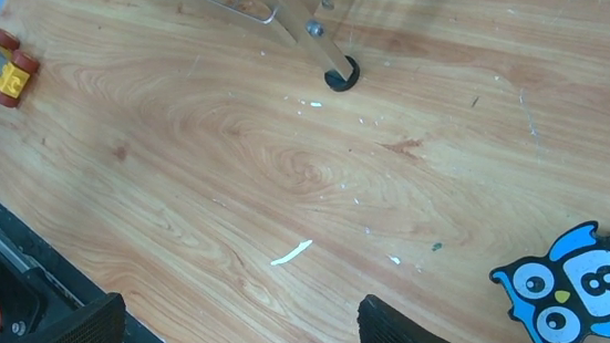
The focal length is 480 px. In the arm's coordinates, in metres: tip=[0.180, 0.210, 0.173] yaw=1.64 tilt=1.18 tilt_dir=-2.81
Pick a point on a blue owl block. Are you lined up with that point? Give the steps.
Blue owl block: at (585, 291)
Spot straight below the gripper: (394, 330)
Offset right in the picture ≈ 0.096 m
Offset up in the picture ≈ 0.013 m
Picture right, in the arm's axes = (cos(yaw), sin(yaw)) = (cos(1.64), sin(1.64)) = (-0.069, 0.998)
Picture up, in the arm's axes = (-sin(yaw), cos(yaw)) = (-0.998, -0.069)
Move = offset right × picture right + offset up × picture up = 0.096 × (-0.069, 0.998) + 0.013 × (-0.998, -0.069) = (-0.020, 0.095) m
New position = tip + move = (0.180, 0.210) + (-0.020, 0.095) = (0.160, 0.305) m
Length of the move = √((-0.020)² + 0.095²) = 0.097 m
Lined up (within 0.02 m)? 0.097 ≥ 0.02, so no
